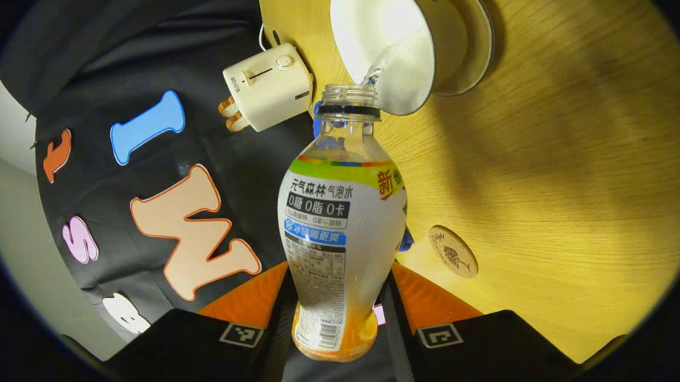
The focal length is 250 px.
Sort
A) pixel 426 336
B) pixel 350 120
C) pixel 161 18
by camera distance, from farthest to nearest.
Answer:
1. pixel 161 18
2. pixel 350 120
3. pixel 426 336

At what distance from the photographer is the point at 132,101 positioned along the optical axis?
1.763ft

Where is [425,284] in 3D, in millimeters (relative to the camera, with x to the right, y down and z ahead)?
(43, 54, 111)

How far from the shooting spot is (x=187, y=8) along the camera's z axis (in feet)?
1.525

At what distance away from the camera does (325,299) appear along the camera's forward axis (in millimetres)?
106

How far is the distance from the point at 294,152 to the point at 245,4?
26.29 inches

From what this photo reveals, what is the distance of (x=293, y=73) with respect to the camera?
387 millimetres

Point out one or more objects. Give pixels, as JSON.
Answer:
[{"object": "water bottle", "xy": [342, 220]}, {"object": "wooden counter", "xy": [580, 152]}, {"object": "round coaster", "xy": [454, 252]}, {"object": "white teacup", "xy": [387, 35]}]

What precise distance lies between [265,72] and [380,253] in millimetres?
415

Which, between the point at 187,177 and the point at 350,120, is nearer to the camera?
the point at 350,120

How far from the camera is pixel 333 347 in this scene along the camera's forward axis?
12.3cm

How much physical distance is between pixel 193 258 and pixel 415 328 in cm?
62.7

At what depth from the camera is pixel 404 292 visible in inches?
4.17

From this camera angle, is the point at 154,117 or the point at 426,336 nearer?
the point at 426,336

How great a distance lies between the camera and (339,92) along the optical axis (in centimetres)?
9.4

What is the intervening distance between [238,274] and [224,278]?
0.045 metres

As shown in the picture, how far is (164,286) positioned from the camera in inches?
20.42

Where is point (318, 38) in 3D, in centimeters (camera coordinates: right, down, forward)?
(-3.2, -25.4, 29.9)
